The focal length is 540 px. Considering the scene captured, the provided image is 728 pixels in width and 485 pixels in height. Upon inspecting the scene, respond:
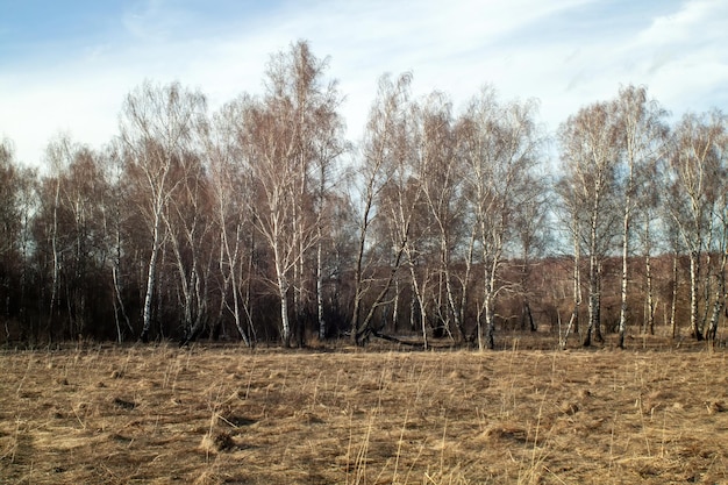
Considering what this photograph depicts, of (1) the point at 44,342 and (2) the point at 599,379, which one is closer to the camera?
(2) the point at 599,379

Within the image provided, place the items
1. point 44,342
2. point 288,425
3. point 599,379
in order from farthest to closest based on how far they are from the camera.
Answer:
point 44,342, point 599,379, point 288,425

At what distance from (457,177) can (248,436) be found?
17.0 meters

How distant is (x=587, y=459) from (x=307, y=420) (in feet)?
10.8

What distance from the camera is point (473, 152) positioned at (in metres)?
20.9

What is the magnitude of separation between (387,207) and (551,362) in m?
10.5

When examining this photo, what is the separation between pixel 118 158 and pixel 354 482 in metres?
29.2

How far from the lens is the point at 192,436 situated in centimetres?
606

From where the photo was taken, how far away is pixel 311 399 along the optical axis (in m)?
8.17

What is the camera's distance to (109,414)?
23.1ft

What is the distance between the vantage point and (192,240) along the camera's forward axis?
22.3m

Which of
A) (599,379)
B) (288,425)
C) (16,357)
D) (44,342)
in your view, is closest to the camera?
(288,425)

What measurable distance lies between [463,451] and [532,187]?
57.9 ft

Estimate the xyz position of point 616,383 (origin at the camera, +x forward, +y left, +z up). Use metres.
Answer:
(10.00, -4.71, -2.62)

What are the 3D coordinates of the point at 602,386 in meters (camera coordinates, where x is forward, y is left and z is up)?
(9.65, -4.30, -2.59)

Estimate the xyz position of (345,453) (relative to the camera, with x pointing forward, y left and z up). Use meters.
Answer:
(5.50, 0.18, -2.16)

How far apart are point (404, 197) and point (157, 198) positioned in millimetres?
9927

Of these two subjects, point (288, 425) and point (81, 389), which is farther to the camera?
point (81, 389)

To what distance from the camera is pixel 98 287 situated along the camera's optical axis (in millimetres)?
25594

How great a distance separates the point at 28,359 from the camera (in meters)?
12.9

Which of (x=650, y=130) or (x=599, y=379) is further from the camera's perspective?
(x=650, y=130)

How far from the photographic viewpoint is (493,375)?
441 inches

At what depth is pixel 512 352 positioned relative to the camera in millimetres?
15852
